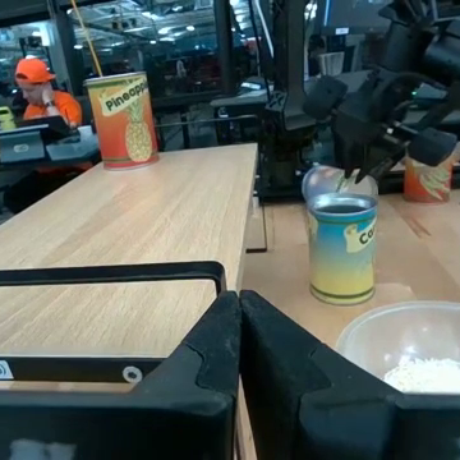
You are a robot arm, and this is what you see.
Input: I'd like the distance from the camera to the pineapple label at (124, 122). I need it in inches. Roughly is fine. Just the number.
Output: 18
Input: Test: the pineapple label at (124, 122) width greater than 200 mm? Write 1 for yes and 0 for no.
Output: 0
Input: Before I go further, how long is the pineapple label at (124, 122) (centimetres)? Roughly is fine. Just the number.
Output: 10
